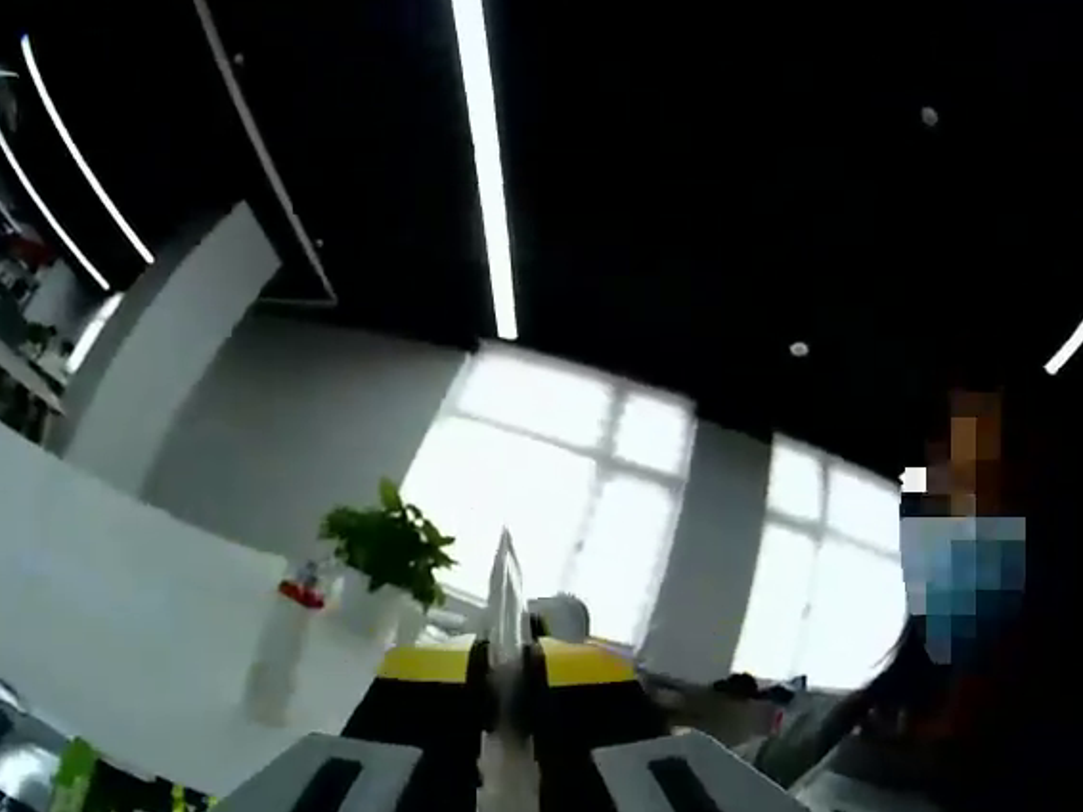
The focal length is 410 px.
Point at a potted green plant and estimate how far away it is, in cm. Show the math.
Position in the image: (389, 548)
Edge pixels: (355, 508), (415, 602)
Span in pixels = √((415 - 355)² + (602 - 508)²) = 112 px
True span ≈ 28.9 cm
Depth = focal length × true span / span in pixels = 410 × 28.9 / 112 = 105.8 cm
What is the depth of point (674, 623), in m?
2.217
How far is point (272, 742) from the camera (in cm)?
22.4
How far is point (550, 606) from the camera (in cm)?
26.7
